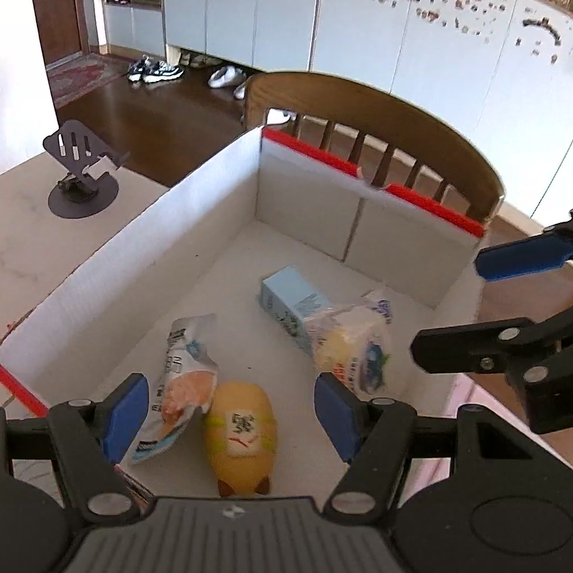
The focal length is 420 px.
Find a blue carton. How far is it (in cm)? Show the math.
Location: (287, 297)
Edges: (280, 323), (315, 289)
Span in the image = √((315 - 280)² + (323 - 289)²) = 49 px
Actual span ≈ 3.9 cm
Distance = focal length × actual span / span in the image = 420 × 3.9 / 49 = 33.4 cm
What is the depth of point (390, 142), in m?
0.599
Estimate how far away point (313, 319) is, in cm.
29.6
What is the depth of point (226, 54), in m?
2.057
